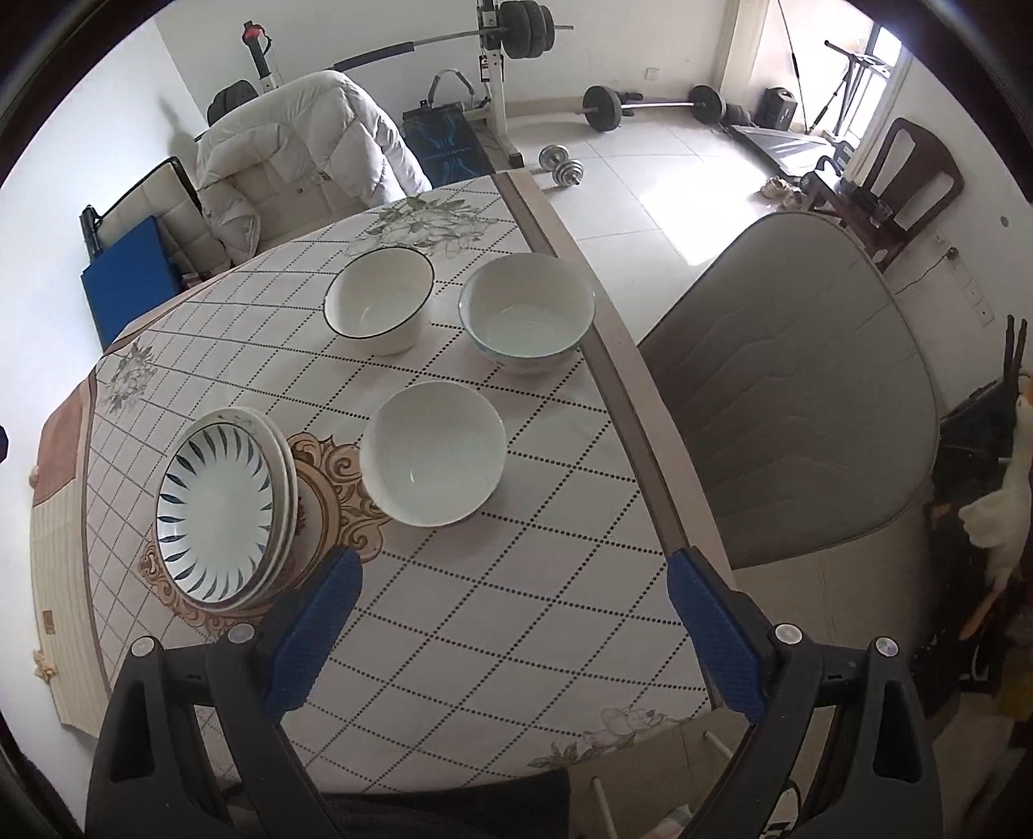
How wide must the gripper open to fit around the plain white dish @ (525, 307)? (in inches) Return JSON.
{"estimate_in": 4.5}

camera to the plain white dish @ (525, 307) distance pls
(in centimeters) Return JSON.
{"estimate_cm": 38.3}

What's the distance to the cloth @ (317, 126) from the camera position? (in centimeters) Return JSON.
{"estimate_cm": 64.8}

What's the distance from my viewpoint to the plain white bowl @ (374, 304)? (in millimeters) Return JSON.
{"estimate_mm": 407}

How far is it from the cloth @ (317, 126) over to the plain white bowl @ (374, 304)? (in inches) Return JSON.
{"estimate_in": 28.3}

